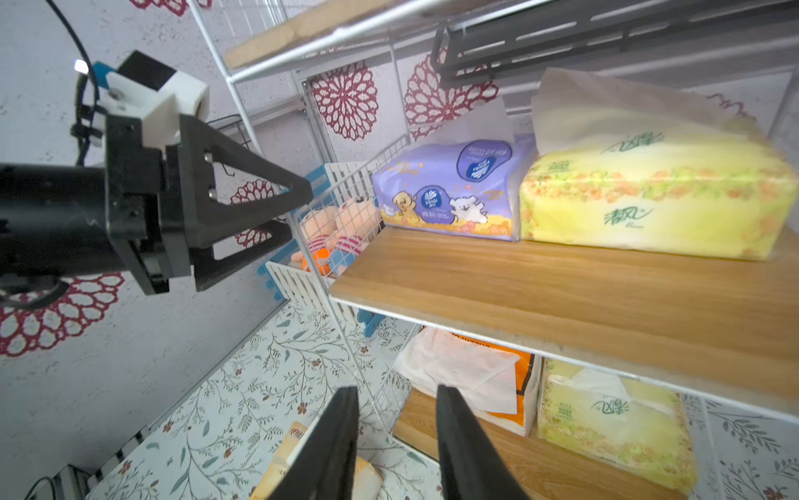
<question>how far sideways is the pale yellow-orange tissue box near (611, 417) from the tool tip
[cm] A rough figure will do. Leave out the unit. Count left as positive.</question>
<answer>-22</answer>
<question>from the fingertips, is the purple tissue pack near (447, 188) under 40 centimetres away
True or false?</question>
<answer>True</answer>
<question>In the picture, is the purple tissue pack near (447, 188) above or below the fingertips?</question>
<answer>Above</answer>
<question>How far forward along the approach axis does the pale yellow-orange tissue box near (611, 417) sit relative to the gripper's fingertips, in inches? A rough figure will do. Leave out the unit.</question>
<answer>5</answer>
